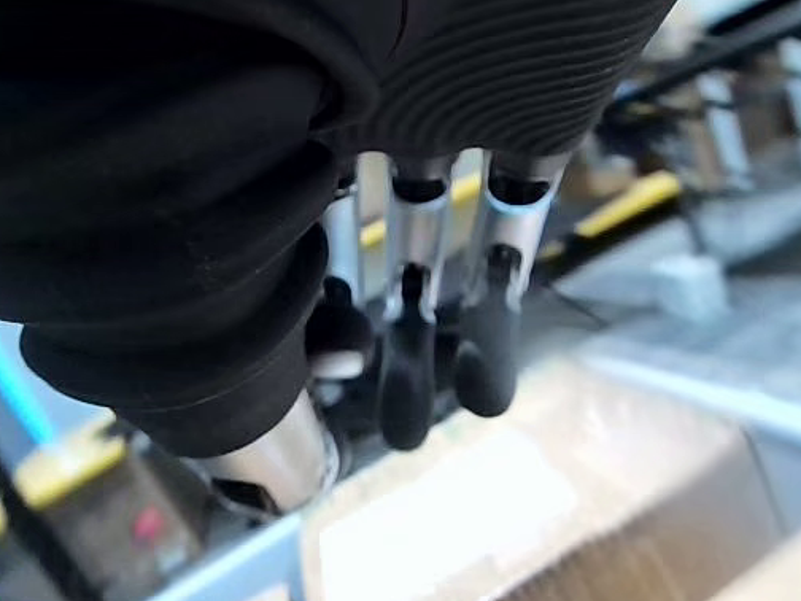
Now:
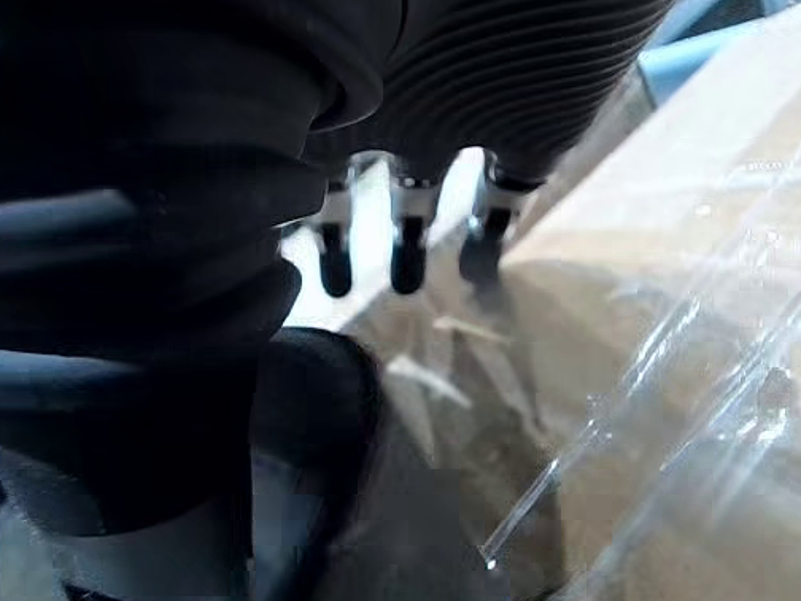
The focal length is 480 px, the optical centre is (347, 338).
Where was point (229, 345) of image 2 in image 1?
on the gripper
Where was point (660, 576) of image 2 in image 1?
out of view
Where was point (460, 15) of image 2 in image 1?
on the gripper
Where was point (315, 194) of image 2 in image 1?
on the gripper
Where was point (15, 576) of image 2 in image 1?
out of view
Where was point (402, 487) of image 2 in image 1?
out of view
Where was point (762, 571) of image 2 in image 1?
out of view
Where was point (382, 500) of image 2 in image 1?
out of view
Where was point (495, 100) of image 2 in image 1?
on the gripper
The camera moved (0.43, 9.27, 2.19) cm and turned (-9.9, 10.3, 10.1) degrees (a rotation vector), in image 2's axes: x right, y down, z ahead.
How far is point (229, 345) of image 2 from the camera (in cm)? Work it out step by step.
Match in image 1: it moves with the camera, so can't triangulate
Estimated depth: about 6.1 cm
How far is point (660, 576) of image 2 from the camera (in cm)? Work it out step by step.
Match in image 1: out of view, so can't triangulate
Estimated depth: about 9.2 cm
